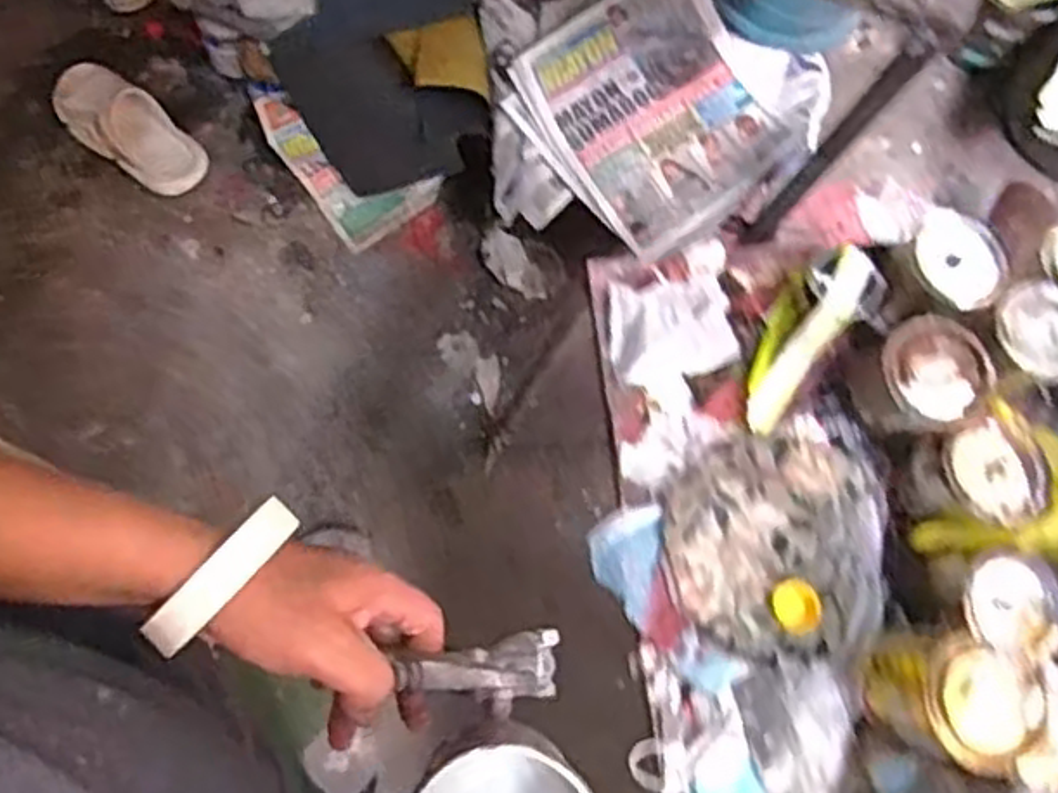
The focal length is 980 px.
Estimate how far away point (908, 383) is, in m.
0.68
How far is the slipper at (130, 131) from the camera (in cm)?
157.9
